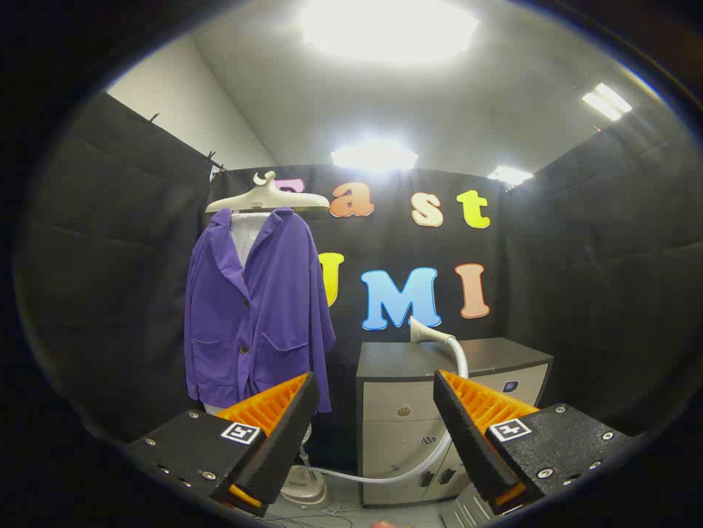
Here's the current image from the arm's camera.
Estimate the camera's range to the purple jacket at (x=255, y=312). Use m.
0.508

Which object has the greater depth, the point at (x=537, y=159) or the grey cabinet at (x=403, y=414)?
point at (x=537, y=159)

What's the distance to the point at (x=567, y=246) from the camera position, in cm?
71.4

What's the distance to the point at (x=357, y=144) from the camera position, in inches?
114.9

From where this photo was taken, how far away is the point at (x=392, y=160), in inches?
114.9

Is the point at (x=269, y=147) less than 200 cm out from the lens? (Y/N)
N

